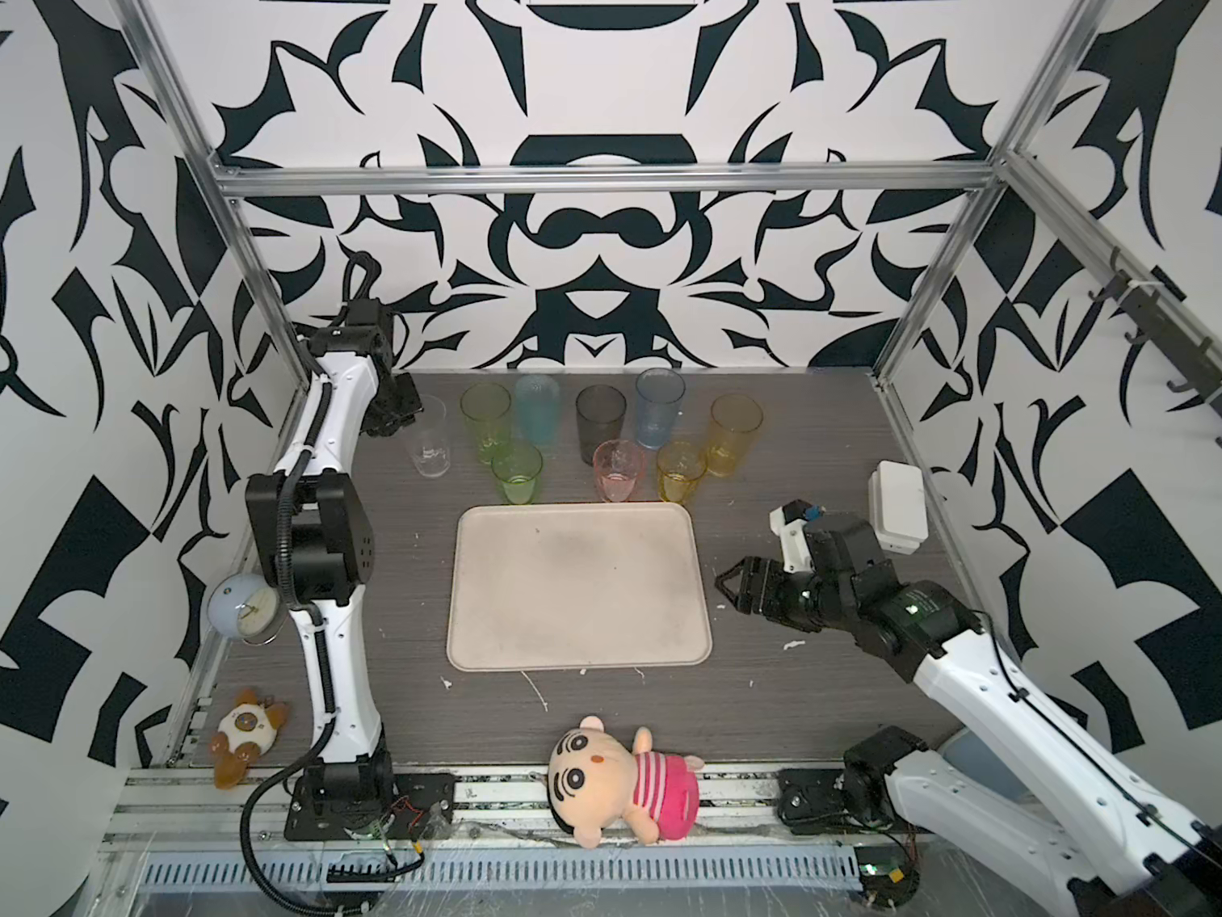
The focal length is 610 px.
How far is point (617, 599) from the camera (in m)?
0.95
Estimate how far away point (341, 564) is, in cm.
59.3
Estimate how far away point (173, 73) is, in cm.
84.0
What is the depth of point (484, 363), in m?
1.27
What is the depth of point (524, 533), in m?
1.00
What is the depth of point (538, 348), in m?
1.25
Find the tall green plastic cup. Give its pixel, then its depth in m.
(487, 407), 1.001 m
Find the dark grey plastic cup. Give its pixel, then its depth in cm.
(600, 409), 101.5 cm
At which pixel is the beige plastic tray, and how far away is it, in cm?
(576, 585), 94.1 cm
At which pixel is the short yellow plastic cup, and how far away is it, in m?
(680, 464), 1.046 m
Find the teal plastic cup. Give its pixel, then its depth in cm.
(537, 397), 110.3 cm
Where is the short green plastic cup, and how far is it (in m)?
(518, 468), 1.066 m
